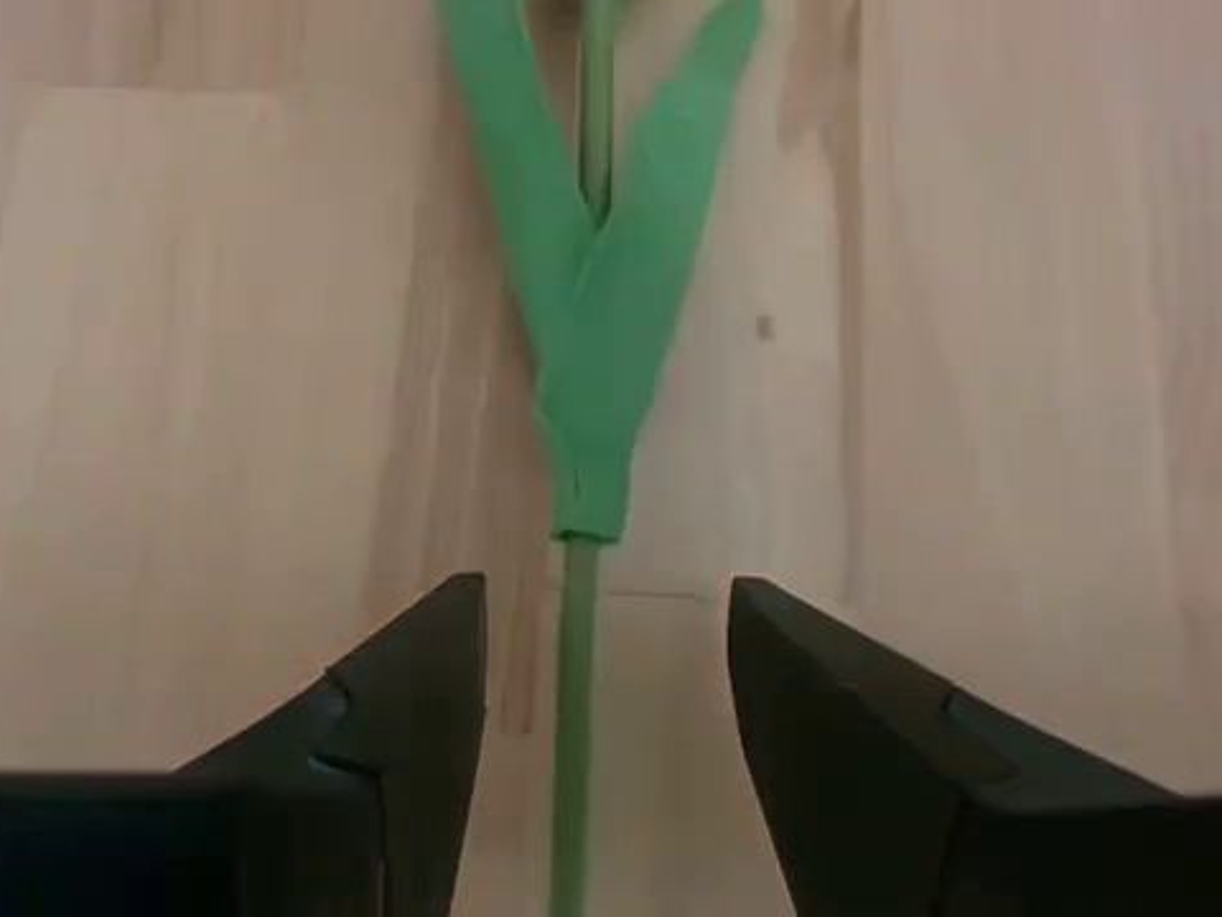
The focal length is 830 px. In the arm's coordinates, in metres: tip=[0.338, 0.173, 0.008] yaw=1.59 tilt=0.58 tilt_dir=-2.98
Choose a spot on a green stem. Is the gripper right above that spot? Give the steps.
Green stem: at (574, 666)
Going straight down, the gripper lands at: (615, 608)
Offset right in the picture ~ -0.007 m
Offset up in the picture ~ -0.009 m
Picture right, in the arm's axes = (cos(yaw), sin(yaw)) = (cos(1.59), sin(1.59)) = (-0.019, 1.000)
Picture up, in the arm's axes = (-sin(yaw), cos(yaw)) = (-1.000, -0.019)
Move = offset right * picture right + offset up * picture up = -0.007 * (-0.019, 1.000) + (-0.009) * (-1.000, -0.019) = (0.009, -0.007) m
Target = tip + move = (0.338, 0.173) + (0.009, -0.007) = (0.347, 0.166) m
Distance to move = sqrt(0.009**2 + (-0.007)**2) = 0.011 m
Lined up (within 0.02 m)? 0.011 < 0.02, so yes
